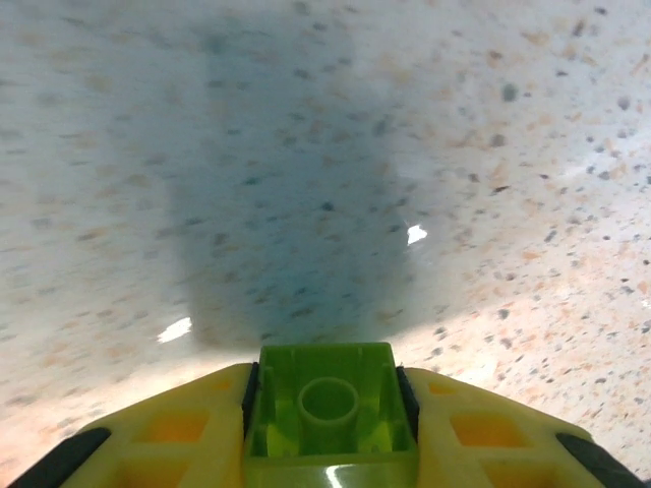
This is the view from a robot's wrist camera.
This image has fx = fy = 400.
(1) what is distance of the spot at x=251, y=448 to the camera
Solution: Close to 6.9 cm.
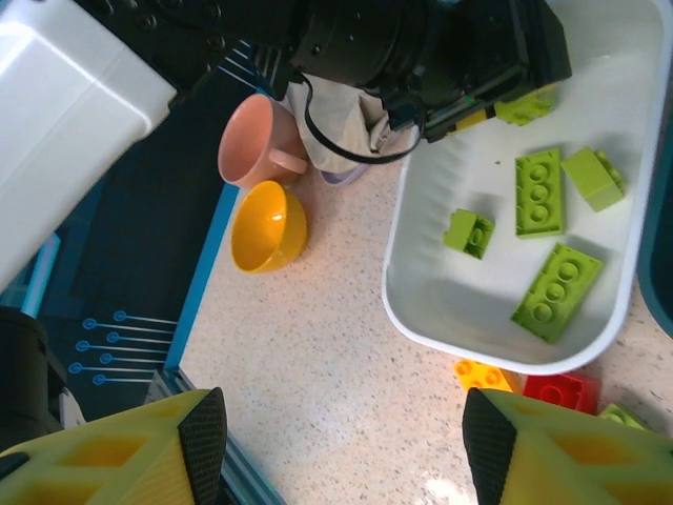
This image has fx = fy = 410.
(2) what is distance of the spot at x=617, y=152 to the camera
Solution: Close to 28.0 cm.
